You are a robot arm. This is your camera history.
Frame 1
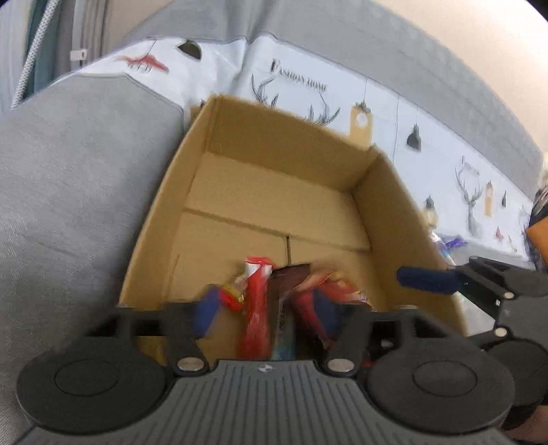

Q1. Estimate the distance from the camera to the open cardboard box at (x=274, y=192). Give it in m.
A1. about 0.37 m

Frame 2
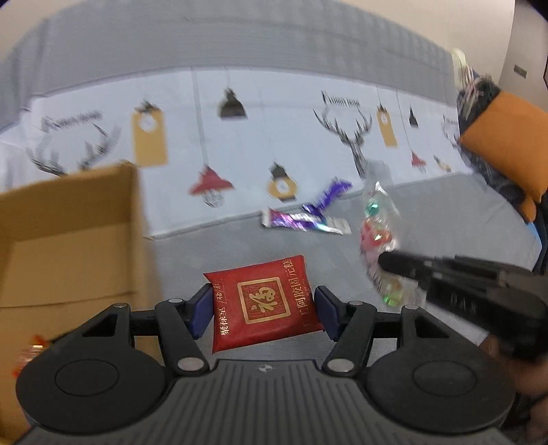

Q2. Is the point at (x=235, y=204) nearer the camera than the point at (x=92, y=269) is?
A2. no

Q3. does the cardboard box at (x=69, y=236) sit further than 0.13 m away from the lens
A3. yes

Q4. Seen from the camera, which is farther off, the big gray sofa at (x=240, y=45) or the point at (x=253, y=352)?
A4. the big gray sofa at (x=240, y=45)

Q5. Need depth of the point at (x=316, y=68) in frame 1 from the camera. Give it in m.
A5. about 0.44 m

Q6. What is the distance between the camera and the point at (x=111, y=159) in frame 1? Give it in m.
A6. about 0.16 m

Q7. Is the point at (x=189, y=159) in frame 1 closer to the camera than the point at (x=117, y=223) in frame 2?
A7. yes

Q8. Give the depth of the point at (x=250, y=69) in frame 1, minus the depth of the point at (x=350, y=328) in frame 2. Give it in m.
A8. 0.33 m

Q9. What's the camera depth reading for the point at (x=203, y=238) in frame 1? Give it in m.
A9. about 0.28 m

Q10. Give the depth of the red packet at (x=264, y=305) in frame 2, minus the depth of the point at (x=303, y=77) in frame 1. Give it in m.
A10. -0.30 m

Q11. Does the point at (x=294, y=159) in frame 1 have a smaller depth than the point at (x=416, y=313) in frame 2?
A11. no

